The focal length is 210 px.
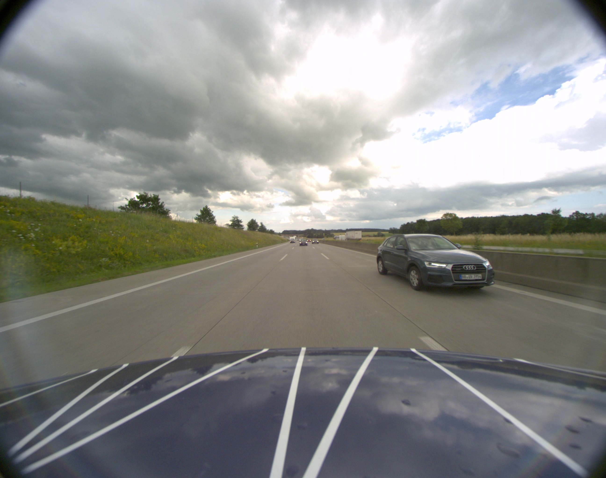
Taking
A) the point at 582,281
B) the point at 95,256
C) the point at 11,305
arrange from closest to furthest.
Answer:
the point at 582,281 < the point at 11,305 < the point at 95,256

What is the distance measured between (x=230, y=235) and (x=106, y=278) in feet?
118

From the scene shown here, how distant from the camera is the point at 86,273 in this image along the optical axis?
11589mm

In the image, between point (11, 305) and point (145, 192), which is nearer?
point (11, 305)

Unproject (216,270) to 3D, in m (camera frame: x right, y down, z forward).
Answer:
(-4.99, 1.65, 12.12)

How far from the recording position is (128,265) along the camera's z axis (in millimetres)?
14484

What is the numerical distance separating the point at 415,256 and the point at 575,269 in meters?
4.16

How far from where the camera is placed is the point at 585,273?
4757 millimetres

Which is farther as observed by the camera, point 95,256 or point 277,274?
point 95,256

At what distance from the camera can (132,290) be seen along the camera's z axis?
7.57 meters

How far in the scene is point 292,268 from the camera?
12.0m

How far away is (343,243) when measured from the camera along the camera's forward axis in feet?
112

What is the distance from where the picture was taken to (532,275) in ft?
19.2

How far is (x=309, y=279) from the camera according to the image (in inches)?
337

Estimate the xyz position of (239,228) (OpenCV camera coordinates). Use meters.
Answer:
(-21.71, -4.27, 71.58)

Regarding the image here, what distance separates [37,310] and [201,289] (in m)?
3.88

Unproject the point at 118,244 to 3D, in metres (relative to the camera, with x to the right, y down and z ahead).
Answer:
(-13.94, 0.24, 15.95)

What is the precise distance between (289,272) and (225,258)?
11.7 m

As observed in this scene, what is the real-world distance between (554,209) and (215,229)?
58.6 metres

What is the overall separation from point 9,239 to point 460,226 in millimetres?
68702

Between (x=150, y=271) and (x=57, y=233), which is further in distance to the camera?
(x=57, y=233)

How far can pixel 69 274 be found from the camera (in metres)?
10.9

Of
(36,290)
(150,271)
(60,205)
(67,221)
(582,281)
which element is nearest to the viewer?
(582,281)
